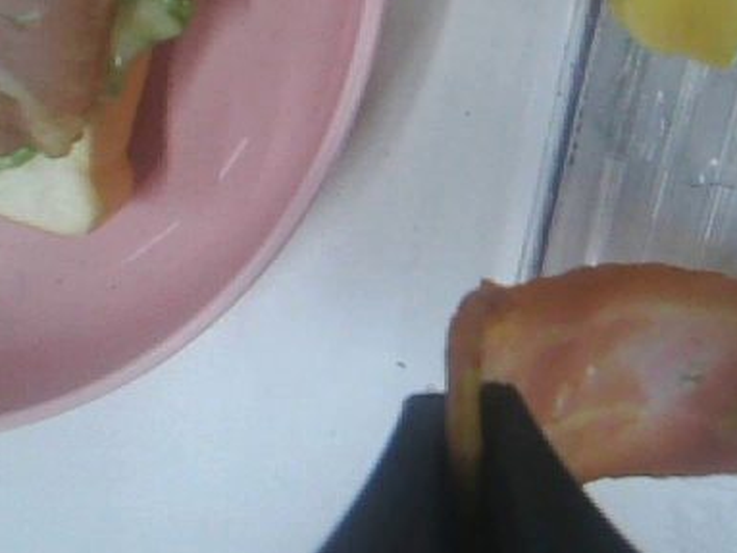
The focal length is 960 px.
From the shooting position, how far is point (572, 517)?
0.087 meters

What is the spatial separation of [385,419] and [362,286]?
0.101ft

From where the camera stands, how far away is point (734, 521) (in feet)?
0.684

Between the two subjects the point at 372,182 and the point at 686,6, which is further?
the point at 372,182

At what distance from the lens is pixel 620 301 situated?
16.8 cm

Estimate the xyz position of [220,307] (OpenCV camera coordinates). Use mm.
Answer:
(-26, 5, 173)

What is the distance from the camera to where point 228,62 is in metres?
0.181

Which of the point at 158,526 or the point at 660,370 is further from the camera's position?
the point at 158,526

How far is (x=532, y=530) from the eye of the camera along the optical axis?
0.085 metres

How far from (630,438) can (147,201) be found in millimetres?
103

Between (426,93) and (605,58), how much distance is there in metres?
0.035

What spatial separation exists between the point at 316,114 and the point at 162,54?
0.115ft

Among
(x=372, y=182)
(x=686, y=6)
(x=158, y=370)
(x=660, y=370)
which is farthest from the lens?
(x=158, y=370)

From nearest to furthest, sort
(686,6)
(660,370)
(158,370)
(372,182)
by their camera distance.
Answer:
(686,6) → (660,370) → (372,182) → (158,370)

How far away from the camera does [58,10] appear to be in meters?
0.157

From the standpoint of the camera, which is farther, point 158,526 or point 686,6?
point 158,526

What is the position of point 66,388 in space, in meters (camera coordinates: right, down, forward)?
(-0.055, 0.020, 0.186)

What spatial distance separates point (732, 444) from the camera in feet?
0.591

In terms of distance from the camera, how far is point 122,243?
0.650 feet

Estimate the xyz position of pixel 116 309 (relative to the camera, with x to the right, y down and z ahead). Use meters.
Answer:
(-0.049, 0.006, 0.195)

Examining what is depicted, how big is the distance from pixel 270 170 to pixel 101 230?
0.129ft

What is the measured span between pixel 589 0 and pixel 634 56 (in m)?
0.013

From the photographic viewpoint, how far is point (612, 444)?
0.171 meters
